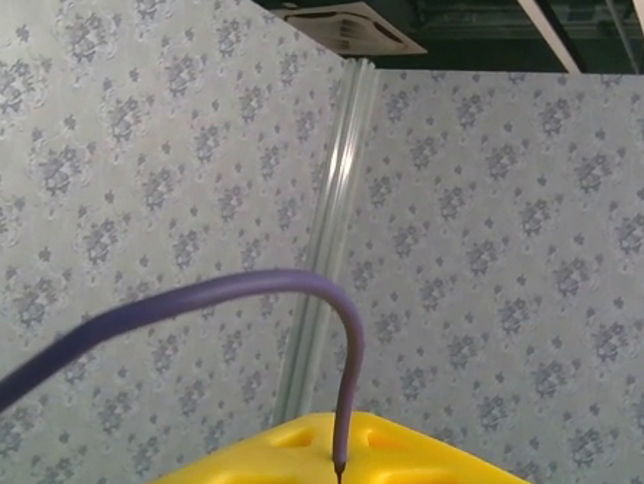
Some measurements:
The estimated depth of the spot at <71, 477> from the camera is 62 centimeters.
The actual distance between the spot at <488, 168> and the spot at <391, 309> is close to 24 centimeters.
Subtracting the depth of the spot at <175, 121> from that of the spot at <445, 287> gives 14 centimeters.
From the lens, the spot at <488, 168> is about 76 centimeters away.
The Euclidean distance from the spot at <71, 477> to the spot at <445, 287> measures 51 centimeters.
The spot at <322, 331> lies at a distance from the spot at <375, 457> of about 82 centimeters.
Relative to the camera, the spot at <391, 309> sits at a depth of 83 centimeters.
